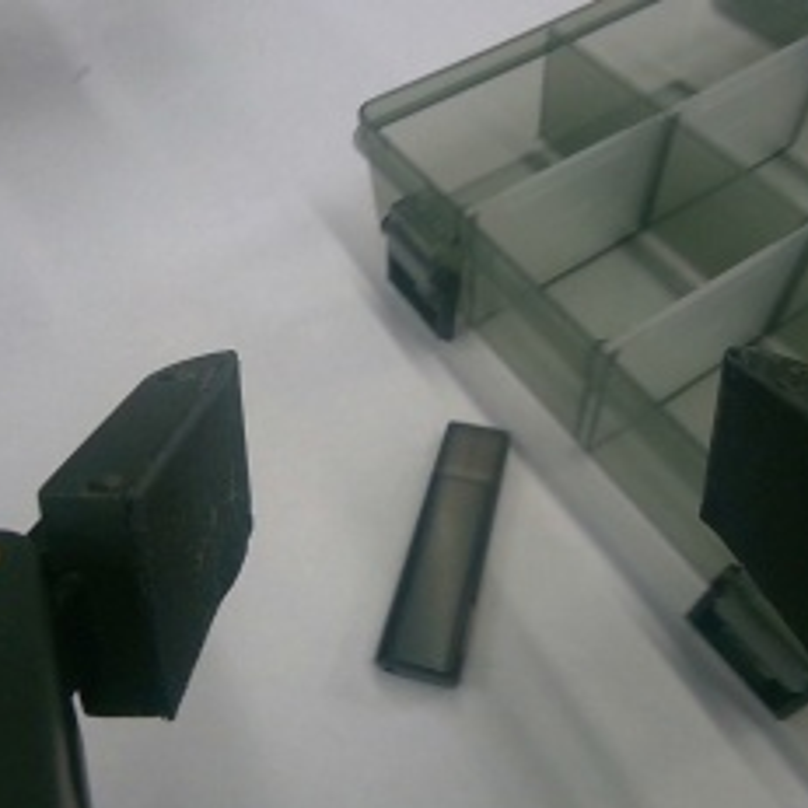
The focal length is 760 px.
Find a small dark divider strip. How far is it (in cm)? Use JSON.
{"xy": [445, 554], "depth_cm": 16.7}
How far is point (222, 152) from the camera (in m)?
0.254
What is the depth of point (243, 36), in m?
0.290
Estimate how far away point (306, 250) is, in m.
0.228
